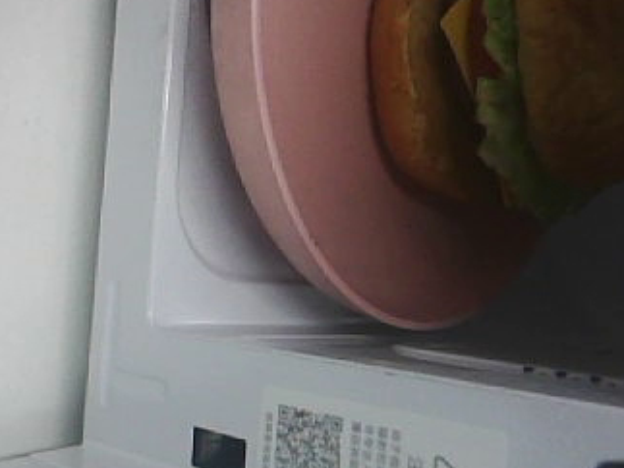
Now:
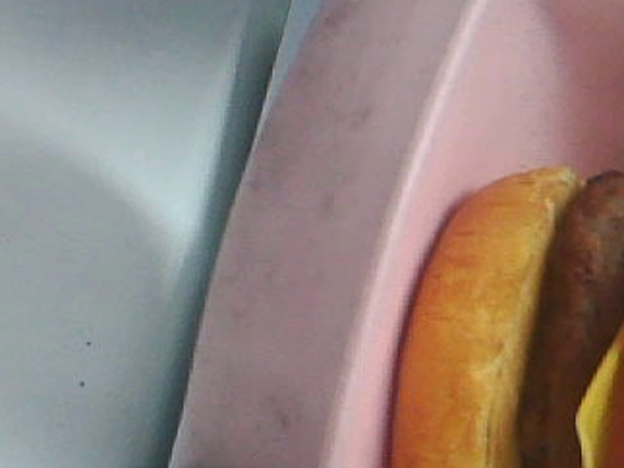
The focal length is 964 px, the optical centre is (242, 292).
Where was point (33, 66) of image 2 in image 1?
out of view
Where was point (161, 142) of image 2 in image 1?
out of view
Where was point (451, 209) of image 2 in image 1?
out of view
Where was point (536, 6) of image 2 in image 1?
out of view
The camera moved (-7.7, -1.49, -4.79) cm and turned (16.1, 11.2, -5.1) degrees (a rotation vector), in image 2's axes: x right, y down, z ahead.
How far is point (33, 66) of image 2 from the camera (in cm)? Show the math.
Same point in image 1: out of view, so can't triangulate
Depth by eye ≈ 30.9 cm
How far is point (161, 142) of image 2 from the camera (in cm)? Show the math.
Same point in image 1: out of view, so can't triangulate
Depth by eye ≈ 36.2 cm
